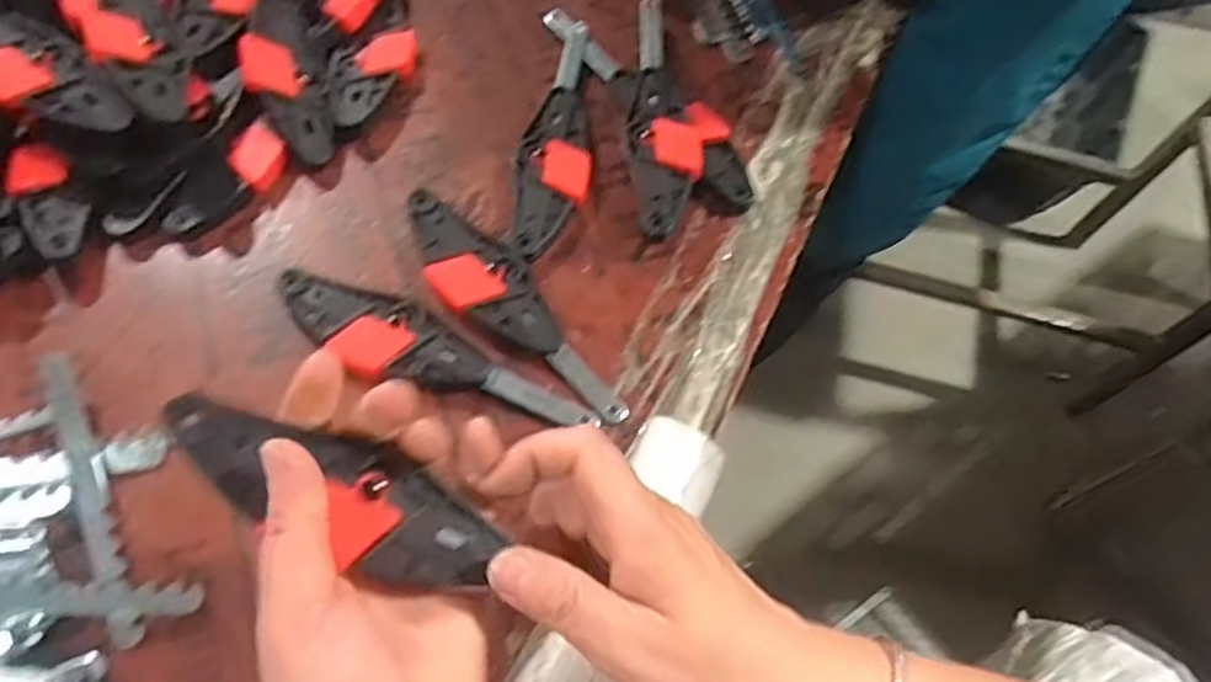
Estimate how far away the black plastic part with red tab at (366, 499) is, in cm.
28.4
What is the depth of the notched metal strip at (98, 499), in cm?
38.7
